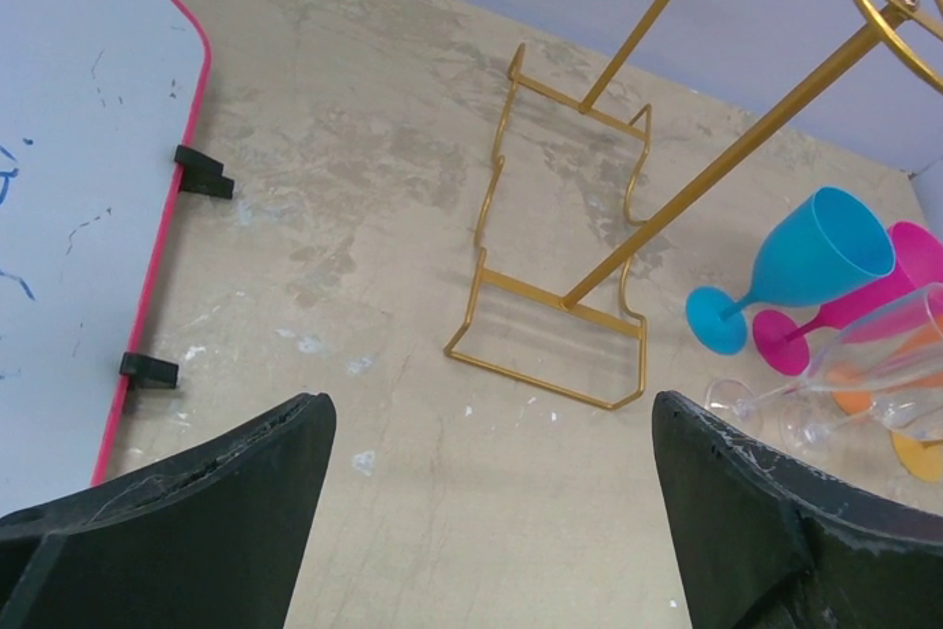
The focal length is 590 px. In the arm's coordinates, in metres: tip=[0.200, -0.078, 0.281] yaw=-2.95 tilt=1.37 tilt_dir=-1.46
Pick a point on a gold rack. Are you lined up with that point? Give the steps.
Gold rack: pixel (901, 10)
Going straight down, the gripper lands at: (339, 548)
Gap right in the image ≈ 0.146 m
Gap up in the image ≈ 0.166 m
Image right, in the arm's axes = (cos(yaw), sin(yaw)) = (cos(-2.95), sin(-2.95)) = (-0.982, -0.190)
Image up, in the arm's axes = (-sin(yaw), cos(yaw)) = (0.190, -0.982)
Move = gap right * image right + gap up * image up = 0.146 * (-0.982, -0.190) + 0.166 * (0.190, -0.982) = (-0.112, -0.191) m
Target = tip + move = (0.200, -0.078) + (-0.112, -0.191) = (0.088, -0.269) m
Length of the move = sqrt((-0.112)^2 + (-0.191)^2) = 0.221 m
Lined up (within 0.02 m)? 0.221 >= 0.02, so no
